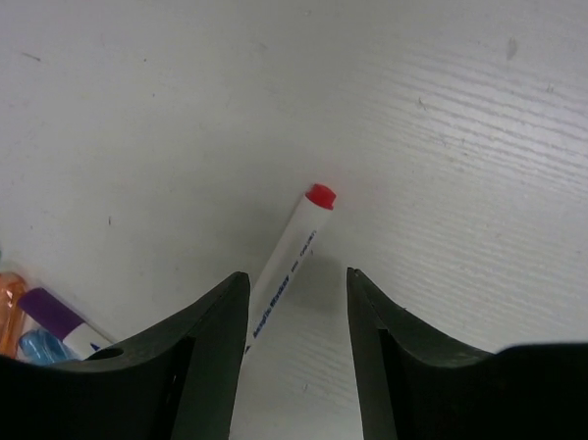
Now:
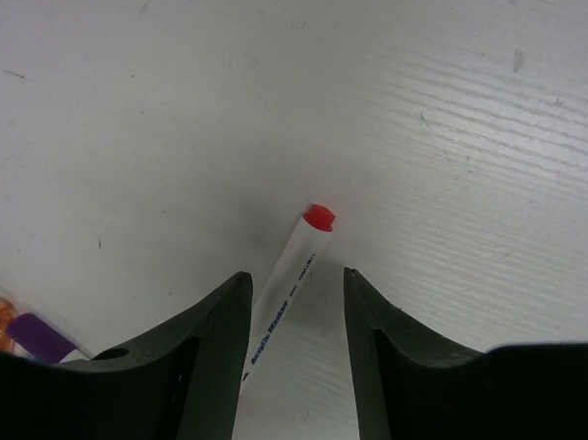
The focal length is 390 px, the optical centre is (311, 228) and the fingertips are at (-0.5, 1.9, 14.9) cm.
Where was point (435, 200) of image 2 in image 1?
[431, 182]
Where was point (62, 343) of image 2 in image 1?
[70, 317]
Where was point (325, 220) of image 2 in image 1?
[327, 199]
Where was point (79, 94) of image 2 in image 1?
[92, 77]
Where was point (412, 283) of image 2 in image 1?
[408, 261]
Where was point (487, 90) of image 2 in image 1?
[482, 77]
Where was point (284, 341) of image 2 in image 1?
[284, 316]
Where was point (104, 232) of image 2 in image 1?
[113, 211]
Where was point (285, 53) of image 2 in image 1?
[291, 39]
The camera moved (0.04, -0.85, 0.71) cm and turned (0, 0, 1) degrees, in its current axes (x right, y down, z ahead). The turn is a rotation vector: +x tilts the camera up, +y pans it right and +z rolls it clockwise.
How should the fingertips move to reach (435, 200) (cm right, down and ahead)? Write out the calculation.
Match in image 1: (431, 182)
Lens distortion: small
Corrected for the turn = (431, 182) rotated by (0, 0, -1) degrees = (430, 180)
Parallax in y = 180 − 200 = -20 px
Pixels from centre = 180 − 228 = -48 px
Depth = (focal length × move down − pixels from centre × move ahead) ÷ parallax = (390 × (-0.85) − (-48) × 0.71) ÷ (-20) = (-331.5 − (-34.08)) ÷ (-20) = -297.42 ÷ (-20) = 14.9 cm
Right of the camera = (x − centre x) × depth ÷ focal length = (435 − 311) × 14.9 ÷ 390 = 4.7 cm
Down from the camera = (y − centre y) × depth ÷ focal length = (200 − 228) × 14.9 ÷ 390 = -1.1 cm
Offset = (right, down, depth) − fingertips = (4.7, -1.1, 14.9) − (-0.5, 1.9, 14.9) = (5.2, -3.0, 0.0) cm
If I closed now, would that point be between the fingertips? no
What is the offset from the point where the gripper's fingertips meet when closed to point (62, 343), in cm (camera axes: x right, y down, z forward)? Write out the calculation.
Match in image 1: (70, 317)
Lens distortion: small
Corrected for the turn = (70, 317) rotated by (0, 0, -1) degrees = (72, 321)
Parallax in y = 321 − 343 = -22 px
Pixels from centre = 321 − 228 = 93 px
Depth = (focal length × move down − pixels from centre × move ahead) ÷ parallax = (390 × (-0.85) − 93 × 0.71) ÷ (-22) = (-331.5 − 66.03) ÷ (-22) = -397.53 ÷ (-22) = 18.1 cm
Right of the camera ≈ -11.7 cm
Down from the camera ≈ 5.4 cm
Offset = (right, down, depth) − fingertips = (-11.7, 5.4, 18.1) − (-0.5, 1.9, 14.9) = (-11.2, 3.5, 3.2) cm
If I closed now, would that point be between the fingertips? no
